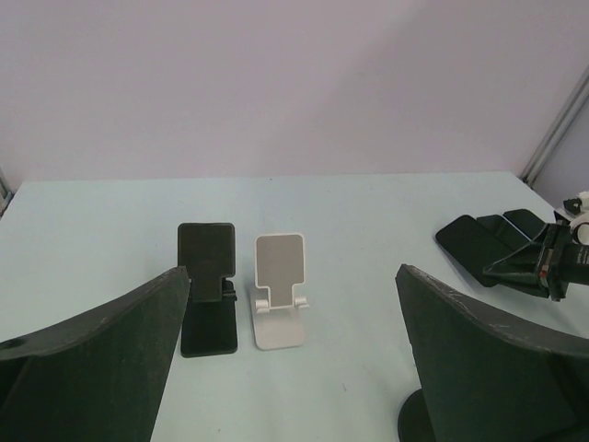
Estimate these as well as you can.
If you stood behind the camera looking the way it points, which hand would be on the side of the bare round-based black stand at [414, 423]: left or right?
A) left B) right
B
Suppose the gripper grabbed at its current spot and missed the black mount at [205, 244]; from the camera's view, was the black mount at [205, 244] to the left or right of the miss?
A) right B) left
B
